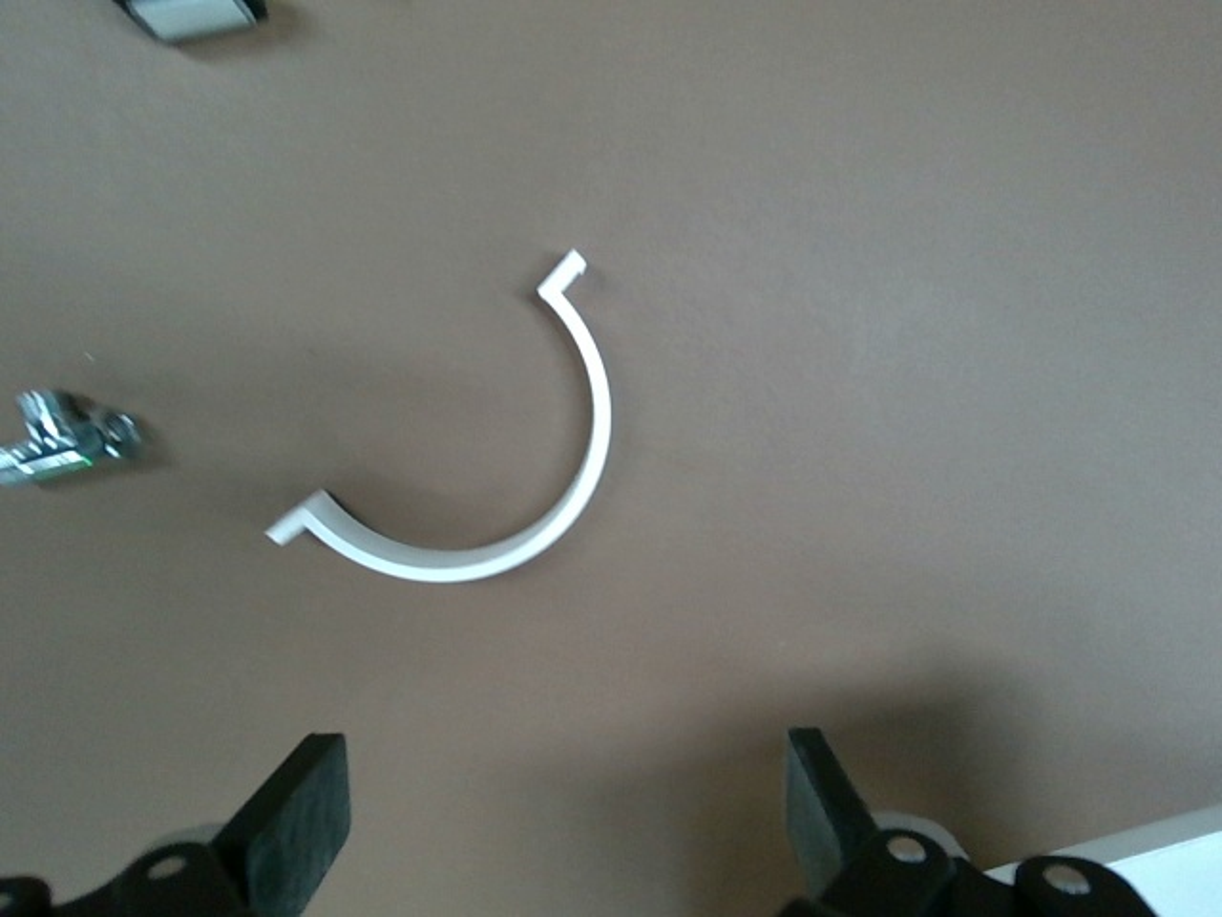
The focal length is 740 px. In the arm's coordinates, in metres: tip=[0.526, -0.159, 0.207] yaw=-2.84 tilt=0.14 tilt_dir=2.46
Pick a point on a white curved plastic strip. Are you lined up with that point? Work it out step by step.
White curved plastic strip: pixel (548, 528)
Where the gripper would land: (562, 513)
Error right in the image ~ -0.006 m
Error up in the image ~ -0.007 m
Image right, in the arm's axes = (cos(yaw), sin(yaw)) = (cos(-2.84), sin(-2.84)) = (-0.955, -0.297)
Image up, in the arm's axes = (-sin(yaw), cos(yaw)) = (0.297, -0.955)
Move = error right * image right + error up * image up = -0.006 * (-0.955, -0.297) + (-0.007) * (0.297, -0.955) = (0.004, 0.008) m
New position = tip + move = (0.526, -0.159) + (0.004, 0.008) = (0.530, -0.151) m
Distance to move = sqrt(0.004**2 + 0.008**2) = 0.009 m
Lined up (within 0.02 m)? 0.009 < 0.02, so yes
